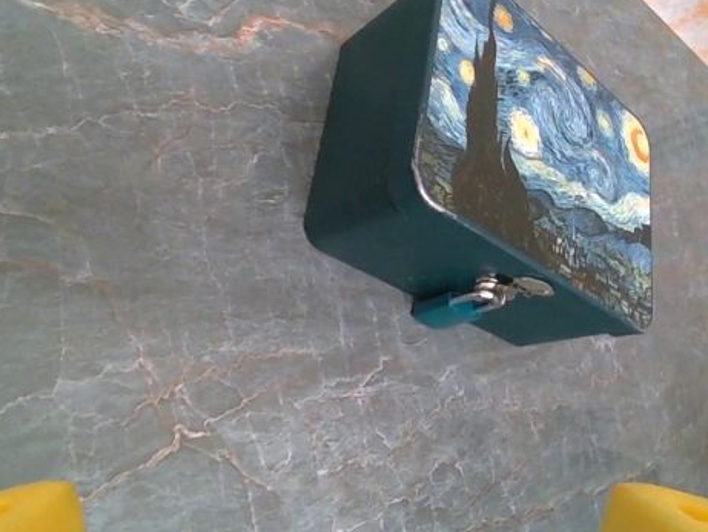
### how far away is the surface at 66,420 from the camera in this shot
(in millimeters) A rough figure will do.
193 mm

### From the camera, how far is the surface at 0,366 (millimeters)? A rough figure will do.
185 mm

### What distance separates the surface at 0,366 from the surface at 129,22 (millimeters)? A rough figure will do.
143 mm

### What depth would a depth sensor at the camera report for the surface at 129,22 (millimeters)? A rough figure will do.
242 mm

### Checking: how far is the surface at 671,77 from my camera right now (millimeters)? A rough figure will do.
622 mm

### Let me know the depth of the surface at 443,462. (in millimeters) A rough figure will do.
299 mm

### Verify: the surface at 172,79 has smaller depth from the camera than the surface at 109,272. True or false?
False

### How far is the surface at 443,462 to the surface at 66,420 (millimeters)? A rough figure will do.
181 mm

